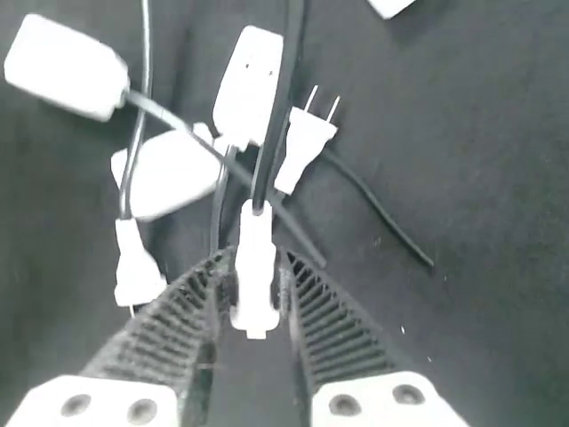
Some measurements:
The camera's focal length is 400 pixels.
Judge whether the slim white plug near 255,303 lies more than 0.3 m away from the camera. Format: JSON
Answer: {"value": false}
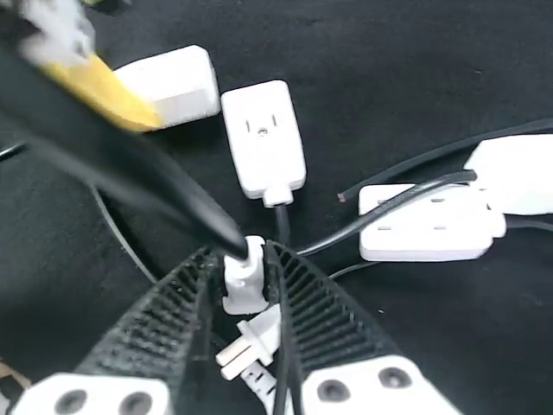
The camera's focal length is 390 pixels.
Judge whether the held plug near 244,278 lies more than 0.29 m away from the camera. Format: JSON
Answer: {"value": false}
